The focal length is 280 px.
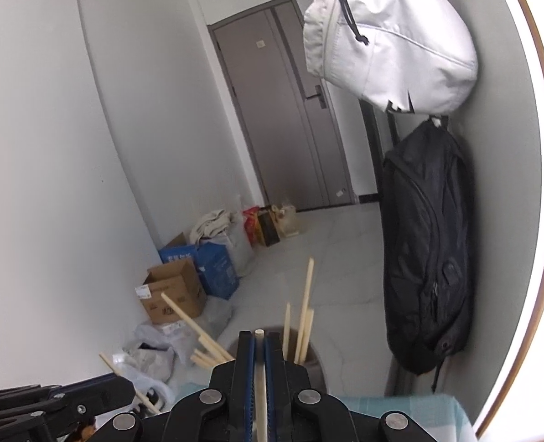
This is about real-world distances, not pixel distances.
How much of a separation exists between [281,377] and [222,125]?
8.140 feet

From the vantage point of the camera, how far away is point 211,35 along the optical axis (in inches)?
87.08

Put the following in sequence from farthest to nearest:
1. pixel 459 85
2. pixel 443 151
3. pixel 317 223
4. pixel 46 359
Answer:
pixel 317 223 → pixel 46 359 → pixel 443 151 → pixel 459 85

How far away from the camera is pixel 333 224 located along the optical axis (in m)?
2.160

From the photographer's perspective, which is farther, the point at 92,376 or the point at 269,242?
the point at 269,242

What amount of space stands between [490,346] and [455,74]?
370 mm

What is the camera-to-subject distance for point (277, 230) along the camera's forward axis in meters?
2.115

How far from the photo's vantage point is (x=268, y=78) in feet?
7.512

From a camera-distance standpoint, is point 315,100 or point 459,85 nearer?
point 459,85

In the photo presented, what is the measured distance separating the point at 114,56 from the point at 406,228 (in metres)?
1.719

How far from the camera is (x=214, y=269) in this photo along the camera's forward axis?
1417 millimetres

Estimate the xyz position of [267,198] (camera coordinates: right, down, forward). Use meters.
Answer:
(-0.039, -0.218, 2.767)

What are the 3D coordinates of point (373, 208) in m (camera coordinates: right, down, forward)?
(0.844, -0.119, 2.251)

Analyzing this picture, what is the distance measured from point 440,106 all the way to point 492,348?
1.140ft

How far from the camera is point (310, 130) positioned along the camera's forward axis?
237.4cm

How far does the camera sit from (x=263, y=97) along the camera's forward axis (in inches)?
93.65

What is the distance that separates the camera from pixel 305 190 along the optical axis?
261.8cm

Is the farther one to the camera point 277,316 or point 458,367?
point 277,316

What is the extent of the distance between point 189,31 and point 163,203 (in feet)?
5.548

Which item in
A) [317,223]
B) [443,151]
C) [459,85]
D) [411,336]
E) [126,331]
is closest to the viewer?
[459,85]

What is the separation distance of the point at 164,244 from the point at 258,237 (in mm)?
774

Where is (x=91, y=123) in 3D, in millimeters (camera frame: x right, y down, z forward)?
(-845, -507, 1095)

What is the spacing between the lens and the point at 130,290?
1182 millimetres
